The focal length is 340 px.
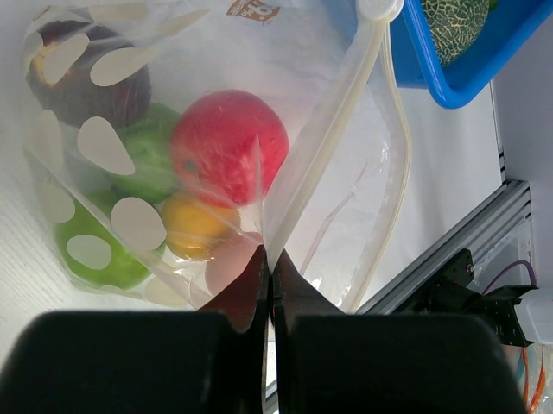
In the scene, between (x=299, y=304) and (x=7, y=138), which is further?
(x=7, y=138)

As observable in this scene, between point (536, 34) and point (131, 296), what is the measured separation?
67.6 cm

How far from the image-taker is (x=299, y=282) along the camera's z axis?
9.9 cm

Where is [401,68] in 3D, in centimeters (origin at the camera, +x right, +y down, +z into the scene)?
(12.2, -14.0, 32.9)

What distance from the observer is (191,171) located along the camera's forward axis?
23.1 centimetres

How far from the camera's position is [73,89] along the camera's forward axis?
10.08 inches

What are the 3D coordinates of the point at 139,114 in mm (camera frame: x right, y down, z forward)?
(-109, -76, 264)

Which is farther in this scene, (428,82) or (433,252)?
(433,252)

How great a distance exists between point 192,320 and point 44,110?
0.298 metres

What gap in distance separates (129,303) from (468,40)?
416 mm

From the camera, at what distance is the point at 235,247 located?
0.743ft

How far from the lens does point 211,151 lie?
0.218 m

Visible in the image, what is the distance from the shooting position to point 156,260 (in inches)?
10.03

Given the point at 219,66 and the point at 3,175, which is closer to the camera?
the point at 3,175

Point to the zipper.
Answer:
(333, 129)

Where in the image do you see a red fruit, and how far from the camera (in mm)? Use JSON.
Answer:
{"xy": [229, 142], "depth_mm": 214}

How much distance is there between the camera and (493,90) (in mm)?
565

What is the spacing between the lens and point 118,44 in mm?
267

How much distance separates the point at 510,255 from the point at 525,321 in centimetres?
30.5
